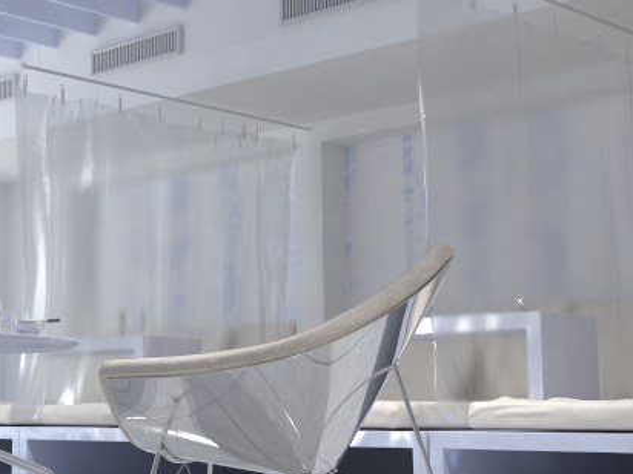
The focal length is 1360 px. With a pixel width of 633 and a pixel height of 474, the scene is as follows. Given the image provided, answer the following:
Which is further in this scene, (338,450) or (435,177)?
(435,177)

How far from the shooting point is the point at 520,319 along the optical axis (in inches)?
202

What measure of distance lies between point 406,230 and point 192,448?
4501 millimetres

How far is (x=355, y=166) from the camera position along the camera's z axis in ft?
25.5

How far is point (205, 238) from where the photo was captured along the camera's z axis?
7008 millimetres

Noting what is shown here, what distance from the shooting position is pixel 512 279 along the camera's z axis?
200 inches

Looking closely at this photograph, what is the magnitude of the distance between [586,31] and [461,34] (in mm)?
1259

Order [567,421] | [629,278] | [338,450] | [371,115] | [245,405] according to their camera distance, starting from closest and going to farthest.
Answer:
1. [245,405]
2. [338,450]
3. [567,421]
4. [629,278]
5. [371,115]

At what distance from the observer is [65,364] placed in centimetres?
627

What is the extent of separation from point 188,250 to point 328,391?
13.1 feet

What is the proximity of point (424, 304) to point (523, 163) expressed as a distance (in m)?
2.08

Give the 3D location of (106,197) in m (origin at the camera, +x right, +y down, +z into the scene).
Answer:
(-1.01, -0.19, 6.54)

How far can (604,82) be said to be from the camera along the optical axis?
5763 millimetres

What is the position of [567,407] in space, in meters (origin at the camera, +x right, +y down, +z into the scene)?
(0.76, 0.52, 4.32)

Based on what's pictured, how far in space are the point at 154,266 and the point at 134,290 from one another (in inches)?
6.4

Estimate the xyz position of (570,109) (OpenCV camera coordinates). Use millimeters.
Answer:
(992, -503, 5546)

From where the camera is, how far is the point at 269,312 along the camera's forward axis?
743cm

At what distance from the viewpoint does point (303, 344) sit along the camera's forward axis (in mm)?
2927

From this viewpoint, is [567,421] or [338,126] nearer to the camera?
[567,421]

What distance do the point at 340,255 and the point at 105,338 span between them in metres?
1.75

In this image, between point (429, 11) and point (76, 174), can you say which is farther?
point (76, 174)

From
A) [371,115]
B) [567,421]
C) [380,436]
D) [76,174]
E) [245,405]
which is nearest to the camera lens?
[245,405]

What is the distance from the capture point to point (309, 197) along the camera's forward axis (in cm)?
772
